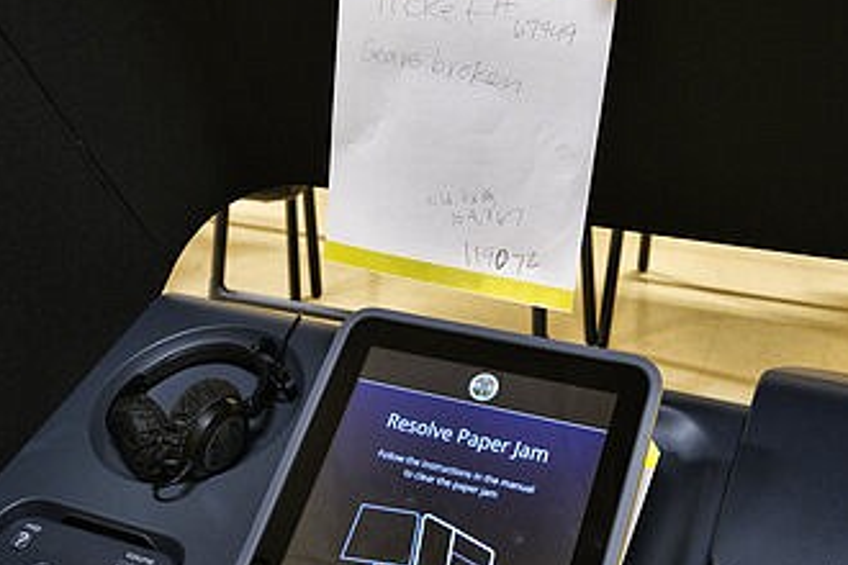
- How far does the white paper ticket form at (466, 106) lie from the point of view of this shot?
- 1029 millimeters.
- Is distance camera to the black headphones at (196, 414) smaller than 700 millimeters? (Y/N)
- N.
- At what distance from the camera does the point at (466, 527) appear?
- 909 millimeters.
- For this image, determine the depth of the point at (34, 561).
- 995 millimeters.
- How far does the point at (476, 106) lie from the point of view of this shot?
- 1026 millimeters.
- How far does the camera sit from the point at (52, 535)?
- 1011 millimeters.
